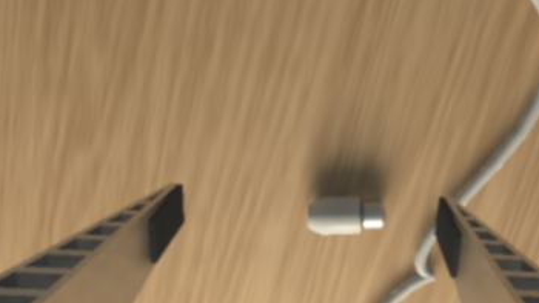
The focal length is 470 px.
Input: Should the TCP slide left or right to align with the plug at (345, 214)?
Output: I'm going with right.
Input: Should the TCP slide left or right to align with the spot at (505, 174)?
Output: I'm going with right.
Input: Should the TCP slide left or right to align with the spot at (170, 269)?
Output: I'm going with left.
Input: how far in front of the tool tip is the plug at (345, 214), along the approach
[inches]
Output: 2.9 inches in the pointing direction.
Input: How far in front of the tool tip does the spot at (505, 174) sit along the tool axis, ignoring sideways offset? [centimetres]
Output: 9.1 centimetres.
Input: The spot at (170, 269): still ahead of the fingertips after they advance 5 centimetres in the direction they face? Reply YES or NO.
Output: YES
